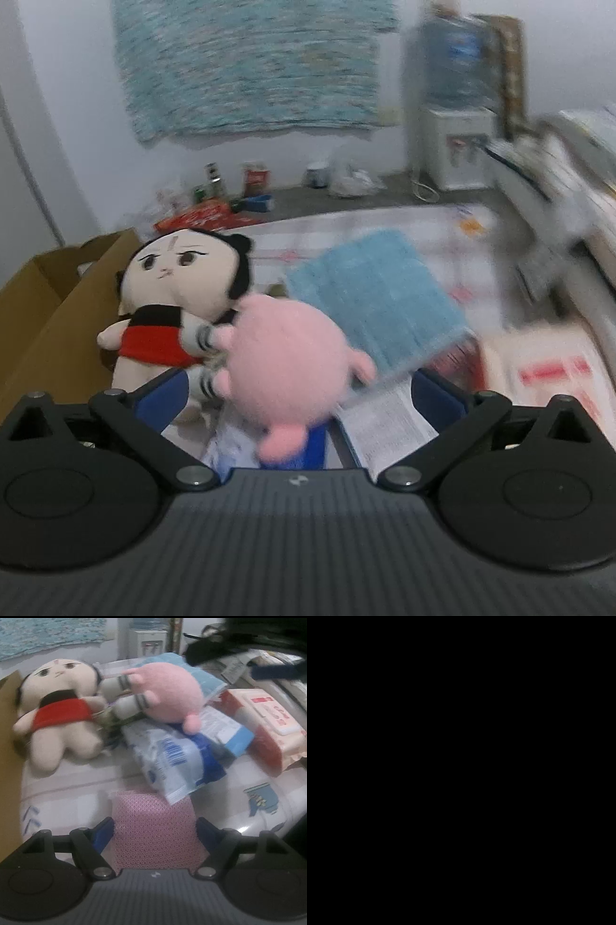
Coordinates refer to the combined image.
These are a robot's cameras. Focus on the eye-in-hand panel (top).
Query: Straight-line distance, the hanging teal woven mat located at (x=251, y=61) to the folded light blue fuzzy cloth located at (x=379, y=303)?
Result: about 151.2 cm
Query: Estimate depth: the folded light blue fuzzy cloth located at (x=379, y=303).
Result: about 29.5 cm
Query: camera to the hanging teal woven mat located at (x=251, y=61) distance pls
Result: about 129.5 cm
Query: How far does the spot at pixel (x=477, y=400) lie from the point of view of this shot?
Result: about 9.0 cm
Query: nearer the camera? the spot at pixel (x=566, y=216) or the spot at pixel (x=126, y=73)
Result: the spot at pixel (x=566, y=216)
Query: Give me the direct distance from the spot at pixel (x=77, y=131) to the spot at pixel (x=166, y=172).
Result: about 59.9 cm
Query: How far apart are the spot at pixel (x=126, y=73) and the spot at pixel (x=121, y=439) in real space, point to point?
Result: about 196.6 cm
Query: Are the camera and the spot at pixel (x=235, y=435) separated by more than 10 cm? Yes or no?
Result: yes
